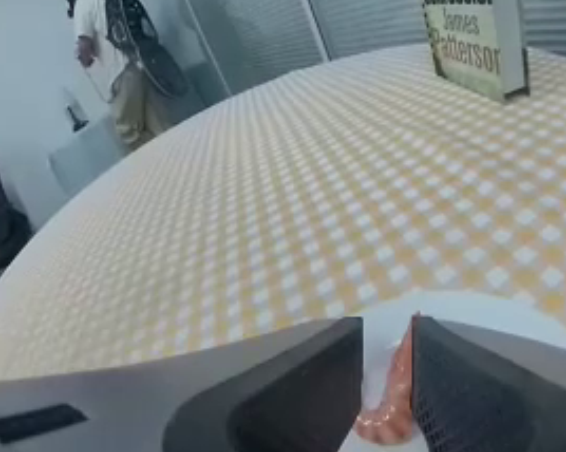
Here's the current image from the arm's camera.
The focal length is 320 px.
I'm checking: the spot at pixel x=482, y=45 further than 60 centimetres from the camera? Yes or no?
Answer:
no
Locate the orange shrimp and estimate the distance from the camera (centimeters).
Answer:
x=391, y=393, 13.6 centimetres
Locate a plate and estimate the distance from the camera (centimeters).
Answer:
x=516, y=313, 11.6 centimetres
Could you estimate how far the spot at pixel x=121, y=85 is from the camera?
Answer:
About 203.8 centimetres.
